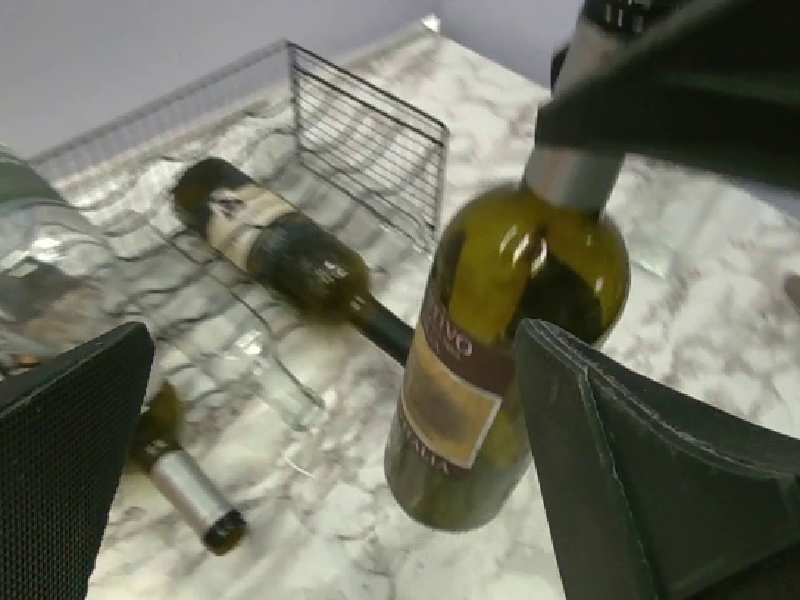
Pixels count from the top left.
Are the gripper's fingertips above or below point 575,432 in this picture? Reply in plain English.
In the picture, the gripper's fingertips are above point 575,432.

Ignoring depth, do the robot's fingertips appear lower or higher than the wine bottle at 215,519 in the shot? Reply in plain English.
In the shot, the robot's fingertips appear higher than the wine bottle at 215,519.

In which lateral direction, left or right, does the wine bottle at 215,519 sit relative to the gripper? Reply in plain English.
It's left for the wine bottle at 215,519.

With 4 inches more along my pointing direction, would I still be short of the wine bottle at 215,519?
no

